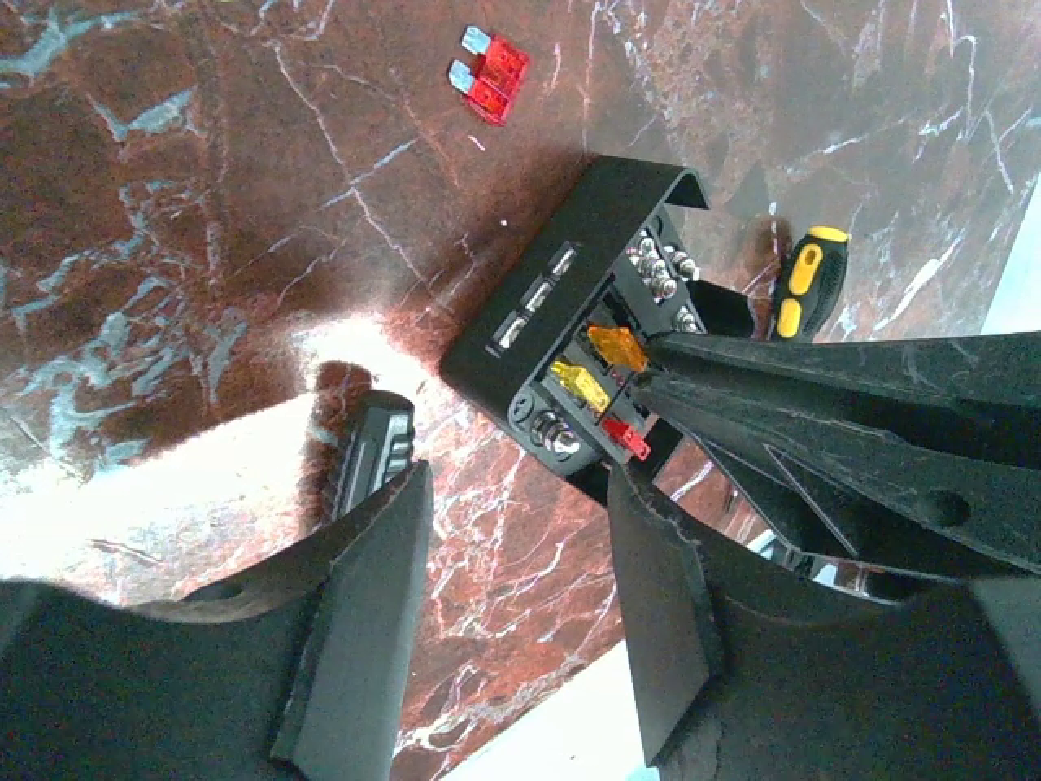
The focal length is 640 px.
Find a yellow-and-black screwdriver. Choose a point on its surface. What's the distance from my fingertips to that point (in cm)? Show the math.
Where the fingertips would meet: at (496, 469), depth ~ 15.0 cm
Yellow-and-black screwdriver: at (807, 292), depth ~ 28.1 cm
Ahead = object depth - fingertip depth = 28.1 - 15.0 = 13.1 cm
Right of the fingertips ~ 13.3 cm
Down from the fingertips ~ -6.3 cm
Straight-line distance = sqrt(ahead**2 + right**2 + down**2) = sqrt(13.1**2 + 13.3**2 + (-6.3)**2) = 19.7 cm
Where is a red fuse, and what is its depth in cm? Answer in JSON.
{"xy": [620, 431], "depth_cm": 20.3}
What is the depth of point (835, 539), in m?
0.176
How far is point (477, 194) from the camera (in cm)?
17.0
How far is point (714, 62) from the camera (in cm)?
21.1
